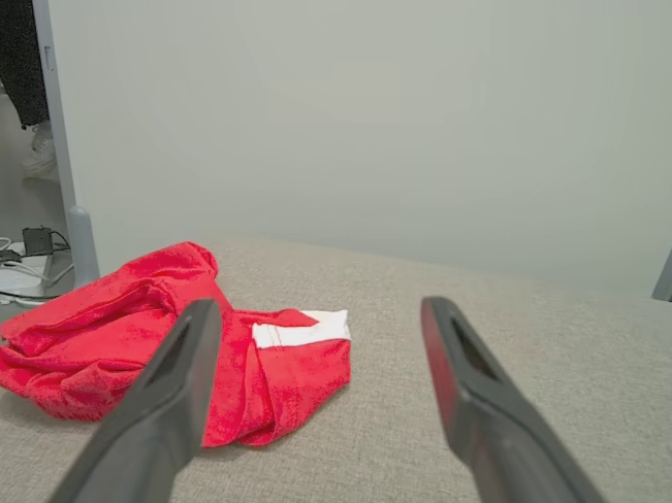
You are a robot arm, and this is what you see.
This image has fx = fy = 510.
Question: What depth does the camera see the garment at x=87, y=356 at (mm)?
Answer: approximately 281 millimeters

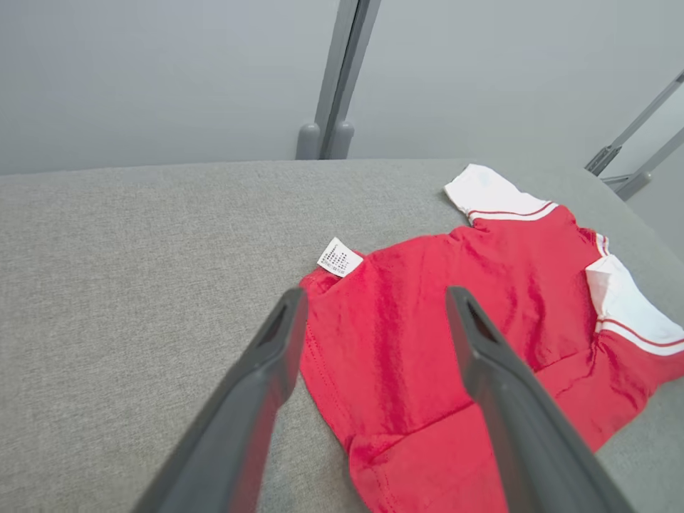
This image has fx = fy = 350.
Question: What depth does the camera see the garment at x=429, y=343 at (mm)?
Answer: approximately 253 millimeters

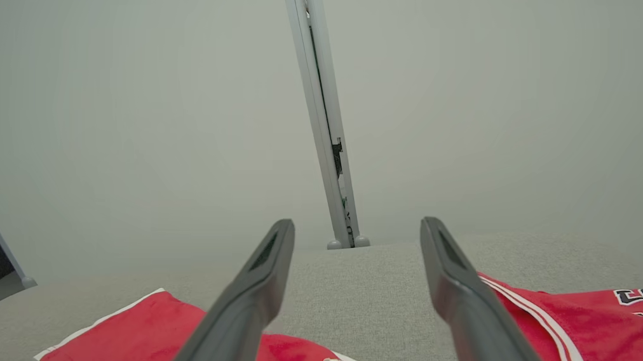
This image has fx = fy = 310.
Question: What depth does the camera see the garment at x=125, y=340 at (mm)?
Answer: approximately 323 millimeters

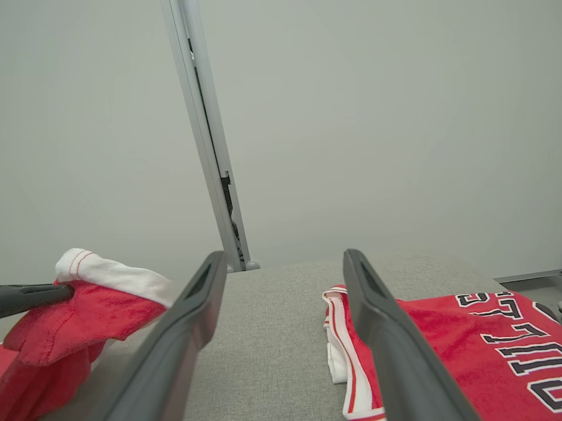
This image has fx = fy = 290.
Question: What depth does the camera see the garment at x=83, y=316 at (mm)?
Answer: approximately 193 millimeters

